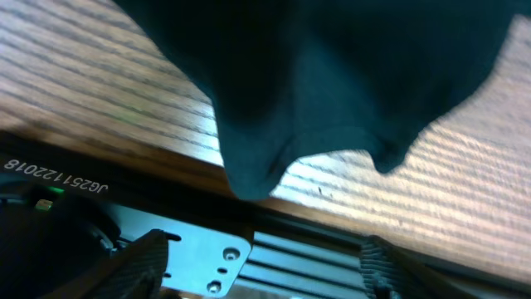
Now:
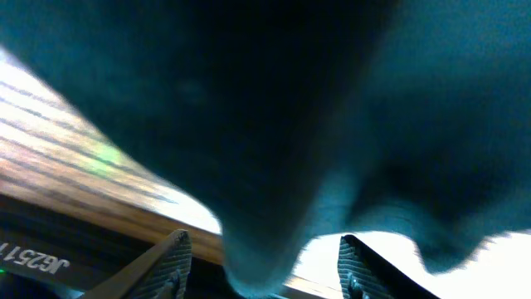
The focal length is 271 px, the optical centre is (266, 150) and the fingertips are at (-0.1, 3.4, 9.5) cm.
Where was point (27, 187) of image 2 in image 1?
[70, 136]
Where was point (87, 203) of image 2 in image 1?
[116, 147]
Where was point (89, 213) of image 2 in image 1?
[118, 156]
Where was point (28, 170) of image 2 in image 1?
[70, 121]
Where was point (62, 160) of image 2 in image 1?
[96, 109]
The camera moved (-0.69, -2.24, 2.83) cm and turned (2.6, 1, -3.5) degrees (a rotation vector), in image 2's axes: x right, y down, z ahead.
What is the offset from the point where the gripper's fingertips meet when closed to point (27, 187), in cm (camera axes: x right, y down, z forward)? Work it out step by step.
Match in image 1: (70, 136)
Lens distortion: small
With the camera's turn undone = (70, 136) rotated by (-2.6, -1, 3.5) degrees = (64, 136)
Parallax in y = 136 − 187 = -51 px
Pixels from centre = 136 − 150 = -14 px
Depth = (focal length × move down − pixels from centre × move ahead) ÷ parallax = (271 × (-2.24) − (-14) × 2.83) ÷ (-51) = (-607.04 − (-39.62)) ÷ (-51) = -567.42 ÷ (-51) = 11.1 cm
Right of the camera = (x − centre x) × depth ÷ focal length = (27 − 266) × 11.1 ÷ 271 = -9.8 cm
Down from the camera = (y − centre y) × depth ÷ focal length = (187 − 150) × 11.1 ÷ 271 = 1.5 cm
Offset = (right, down, depth) − fingertips = (-9.8, 1.5, 11.1) − (-0.1, 3.4, 9.5) = (-9.7, -1.9, 1.6) cm
Between the fingers? no
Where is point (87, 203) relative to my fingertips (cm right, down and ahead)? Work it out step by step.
Match in image 1: (116, 147)
Lens distortion: small
With the camera's turn undone = (116, 147) rotated by (-2.6, -1, 3.5) degrees = (110, 150)
Parallax in y = 150 − 203 = -53 px
Pixels from centre = 150 − 150 = 0 px
Depth = (focal length × move down − pixels from centre × move ahead) ÷ parallax = (271 × (-2.24) − 0 × 2.83) ÷ (-53) = (-607.04 − 0) ÷ (-53) = -607.04 ÷ (-53) = 11.5 cm
Right of the camera = (x − centre x) × depth ÷ focal length = (87 − 266) × 11.5 ÷ 271 = -7.6 cm
Down from the camera = (y − centre y) × depth ÷ focal length = (203 − 150) × 11.5 ÷ 271 = 2.2 cm
Offset = (right, down, depth) − fingertips = (-7.6, 2.2, 11.5) − (-0.1, 3.4, 9.5) = (-7.5, -1.2, 2.0) cm
Between the fingers? no
